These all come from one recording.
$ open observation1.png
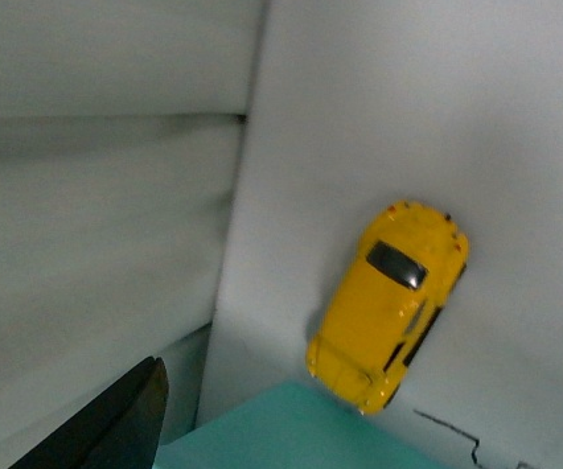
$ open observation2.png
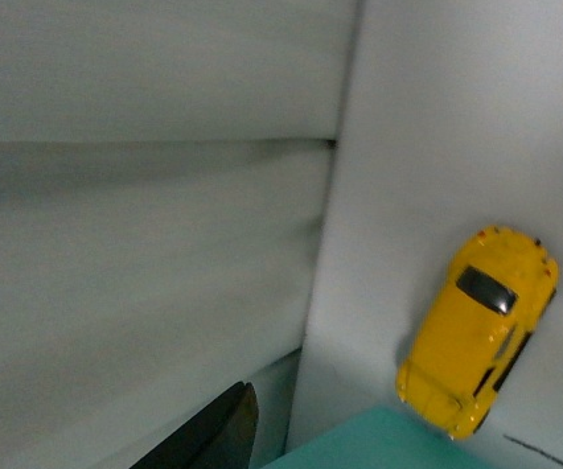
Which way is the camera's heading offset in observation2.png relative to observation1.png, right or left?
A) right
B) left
B) left
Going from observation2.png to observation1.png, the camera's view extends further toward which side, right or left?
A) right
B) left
A) right
